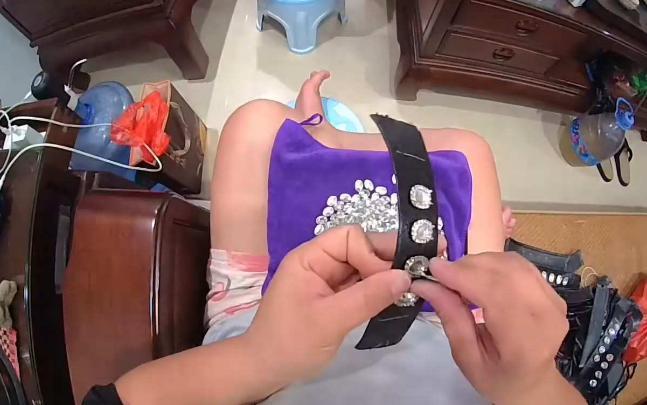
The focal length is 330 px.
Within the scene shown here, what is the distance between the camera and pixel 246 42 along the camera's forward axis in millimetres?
1140

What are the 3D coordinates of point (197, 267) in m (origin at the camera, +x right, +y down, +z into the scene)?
(-0.177, 0.090, 0.434)

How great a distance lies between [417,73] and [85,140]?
938mm

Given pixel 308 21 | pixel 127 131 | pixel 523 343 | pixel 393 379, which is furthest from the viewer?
pixel 308 21

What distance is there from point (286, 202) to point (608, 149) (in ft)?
3.77

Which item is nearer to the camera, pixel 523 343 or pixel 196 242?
pixel 523 343

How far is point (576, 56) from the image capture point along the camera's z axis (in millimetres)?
756

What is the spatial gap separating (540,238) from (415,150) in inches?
20.36

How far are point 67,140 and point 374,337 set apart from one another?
63.3 cm

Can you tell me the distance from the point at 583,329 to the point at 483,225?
1.296 feet

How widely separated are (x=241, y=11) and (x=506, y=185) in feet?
4.08

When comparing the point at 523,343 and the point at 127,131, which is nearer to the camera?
the point at 523,343

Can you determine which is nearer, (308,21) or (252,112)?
(252,112)

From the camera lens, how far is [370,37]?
1211mm

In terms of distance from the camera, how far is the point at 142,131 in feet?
2.16

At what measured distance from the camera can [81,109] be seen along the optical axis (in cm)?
63.9

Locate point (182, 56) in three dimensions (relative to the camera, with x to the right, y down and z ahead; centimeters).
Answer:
(-46.9, -46.5, 93.1)

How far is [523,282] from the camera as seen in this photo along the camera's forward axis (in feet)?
0.48

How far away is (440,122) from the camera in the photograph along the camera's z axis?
104.6 centimetres

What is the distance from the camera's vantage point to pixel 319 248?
19.9 centimetres

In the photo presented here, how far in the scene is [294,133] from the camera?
41.3 cm

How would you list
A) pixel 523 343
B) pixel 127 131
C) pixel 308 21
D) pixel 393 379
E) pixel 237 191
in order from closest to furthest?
pixel 523 343
pixel 393 379
pixel 237 191
pixel 127 131
pixel 308 21

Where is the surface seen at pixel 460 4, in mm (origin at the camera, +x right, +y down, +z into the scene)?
(316, -475, 639)
